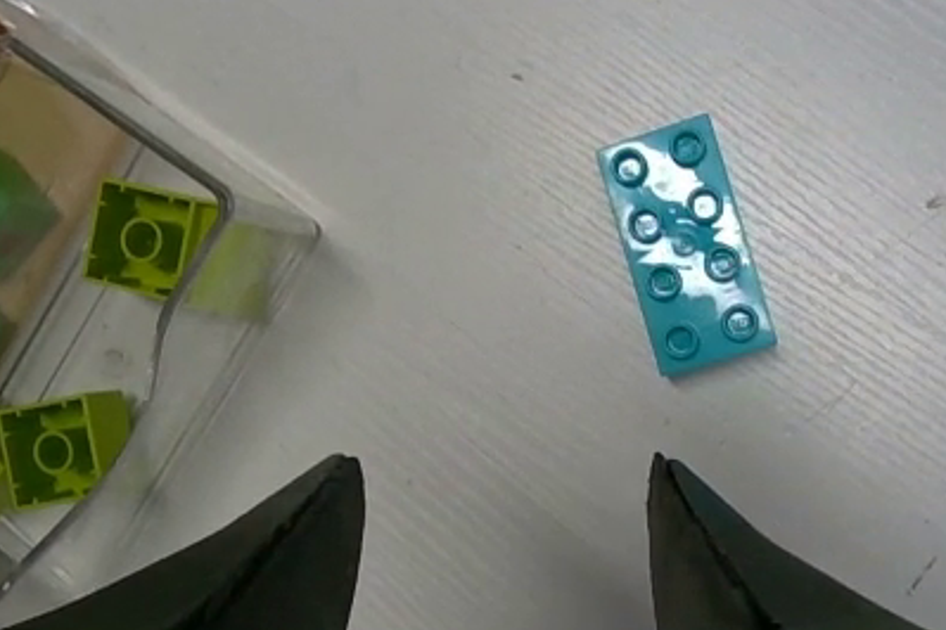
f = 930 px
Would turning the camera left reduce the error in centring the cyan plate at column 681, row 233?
no
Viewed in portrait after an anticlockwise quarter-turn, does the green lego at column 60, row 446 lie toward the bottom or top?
bottom
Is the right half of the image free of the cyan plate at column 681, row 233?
no
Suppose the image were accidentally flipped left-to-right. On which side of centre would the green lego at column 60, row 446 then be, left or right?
right
